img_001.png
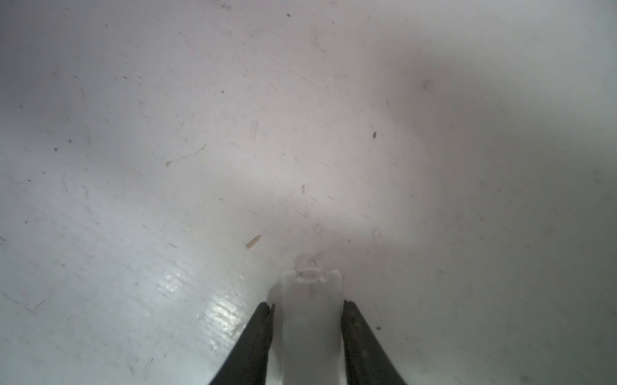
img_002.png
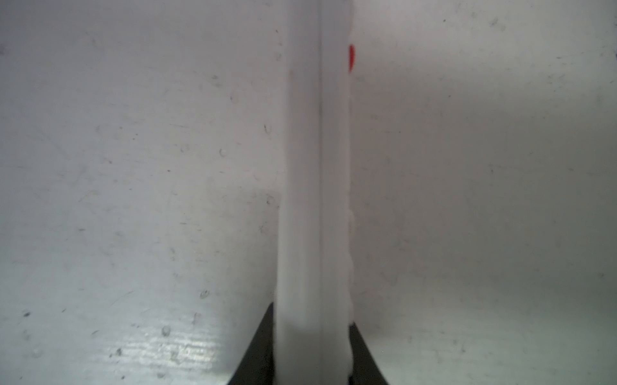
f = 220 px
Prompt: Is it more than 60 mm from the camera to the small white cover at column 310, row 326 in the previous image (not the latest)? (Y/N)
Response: Y

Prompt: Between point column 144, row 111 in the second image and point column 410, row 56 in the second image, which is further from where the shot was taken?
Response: point column 410, row 56 in the second image

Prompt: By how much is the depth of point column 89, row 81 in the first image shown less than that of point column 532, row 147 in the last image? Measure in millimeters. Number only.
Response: 34

